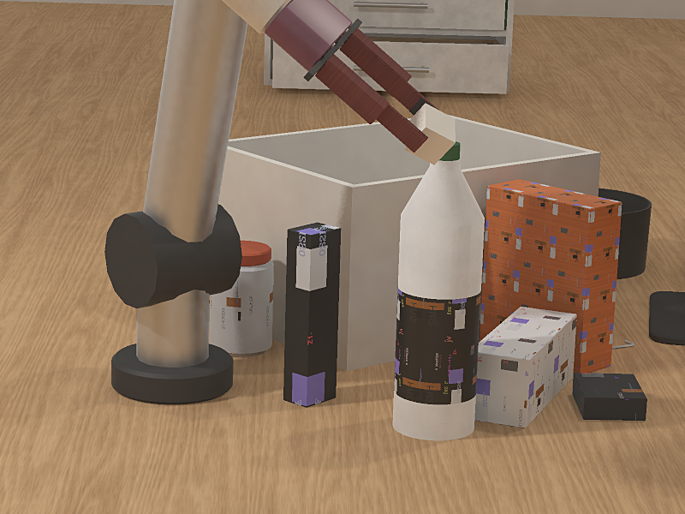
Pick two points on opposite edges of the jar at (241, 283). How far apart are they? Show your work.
Actual span: about 13.8 cm
Endpoints: (239, 356), (243, 241)
Apparent span = sqrt((243 - 239)^2 + (356 - 241)^2) = 115 px
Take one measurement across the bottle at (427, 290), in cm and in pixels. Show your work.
Actual span: about 8.6 cm
Endpoints: (398, 289), (480, 292)
Apparent span = sqrt((480 - 398)^2 + (292 - 289)^2) = 82 px
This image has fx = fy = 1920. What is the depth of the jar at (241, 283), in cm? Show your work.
Depth = focal length * actual span / apparent span = 1920 * 13.8 / 115 = 230.4 cm
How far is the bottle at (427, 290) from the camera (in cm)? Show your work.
Depth = focal length * actual span / apparent span = 1920 * 8.6 / 82 = 201.4 cm
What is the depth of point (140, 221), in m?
2.080
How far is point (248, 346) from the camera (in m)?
2.283
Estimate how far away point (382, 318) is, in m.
2.266
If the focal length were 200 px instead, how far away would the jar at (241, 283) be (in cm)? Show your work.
Depth = focal length * actual span / apparent span = 200 * 13.8 / 115 = 24.0 cm
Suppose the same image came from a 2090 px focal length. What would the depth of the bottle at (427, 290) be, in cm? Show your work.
Depth = focal length * actual span / apparent span = 2090 * 8.6 / 82 = 219.2 cm
